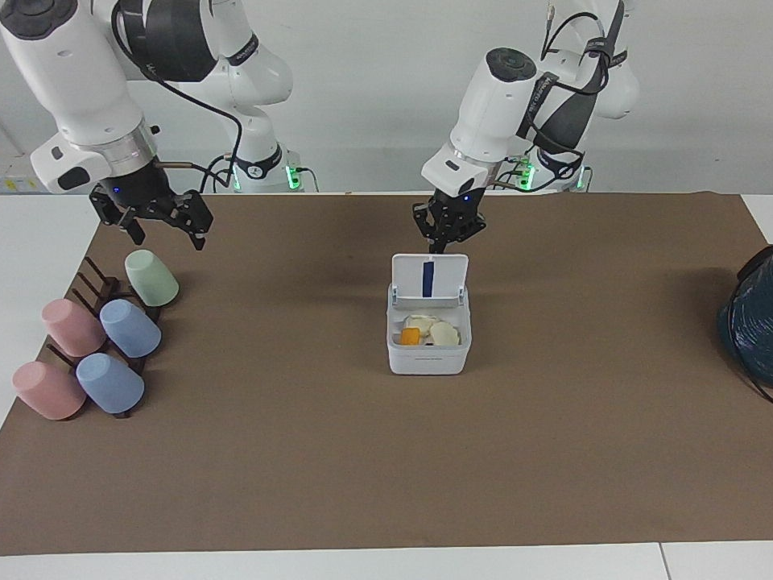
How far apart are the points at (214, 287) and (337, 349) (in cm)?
31.3
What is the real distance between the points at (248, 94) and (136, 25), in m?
0.600
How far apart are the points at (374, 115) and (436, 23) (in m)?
0.384
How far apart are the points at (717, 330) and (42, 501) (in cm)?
127.7
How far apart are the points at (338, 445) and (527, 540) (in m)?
0.349
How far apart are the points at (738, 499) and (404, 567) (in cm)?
57.4
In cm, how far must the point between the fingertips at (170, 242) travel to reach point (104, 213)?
9.3
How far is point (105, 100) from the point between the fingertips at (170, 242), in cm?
26.3
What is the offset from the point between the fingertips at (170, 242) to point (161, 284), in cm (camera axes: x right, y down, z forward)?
-13.8, 6.0, 24.3
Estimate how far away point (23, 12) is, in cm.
45.1
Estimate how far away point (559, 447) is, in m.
0.880
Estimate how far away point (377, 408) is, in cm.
91.6
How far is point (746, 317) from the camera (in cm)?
93.6
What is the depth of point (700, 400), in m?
0.939
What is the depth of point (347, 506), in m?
0.814
